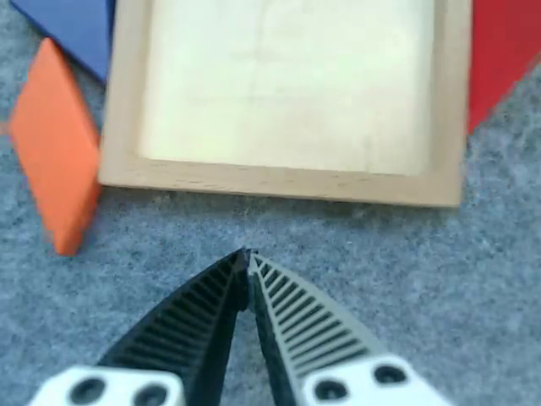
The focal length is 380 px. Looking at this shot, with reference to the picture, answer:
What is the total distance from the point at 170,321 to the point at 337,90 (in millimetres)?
93

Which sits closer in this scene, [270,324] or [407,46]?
[270,324]

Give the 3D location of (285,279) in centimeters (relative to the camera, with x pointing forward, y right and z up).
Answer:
(10.4, 0.4, -2.1)

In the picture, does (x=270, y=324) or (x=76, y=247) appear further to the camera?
(x=76, y=247)

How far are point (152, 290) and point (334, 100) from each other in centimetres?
9.1

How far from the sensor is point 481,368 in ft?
0.41

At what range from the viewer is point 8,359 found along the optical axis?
12.9 centimetres

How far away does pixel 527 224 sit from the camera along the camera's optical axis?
13.1 centimetres

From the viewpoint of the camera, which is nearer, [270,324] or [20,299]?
[270,324]

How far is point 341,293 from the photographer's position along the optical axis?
12.9 cm

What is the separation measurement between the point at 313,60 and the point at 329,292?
8.1cm

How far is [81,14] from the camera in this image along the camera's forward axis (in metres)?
0.13

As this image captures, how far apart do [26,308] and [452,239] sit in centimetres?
14.7

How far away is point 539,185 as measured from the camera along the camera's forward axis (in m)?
0.13

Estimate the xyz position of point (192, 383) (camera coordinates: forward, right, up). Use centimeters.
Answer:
(7.2, -1.5, -3.4)

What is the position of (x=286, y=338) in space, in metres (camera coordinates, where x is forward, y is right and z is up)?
(0.083, 0.004, -0.030)

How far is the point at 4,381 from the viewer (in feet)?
0.42

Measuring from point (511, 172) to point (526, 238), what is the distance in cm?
2.3

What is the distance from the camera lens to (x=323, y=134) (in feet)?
0.43

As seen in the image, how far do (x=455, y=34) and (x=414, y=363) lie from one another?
0.366 ft

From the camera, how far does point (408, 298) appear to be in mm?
129
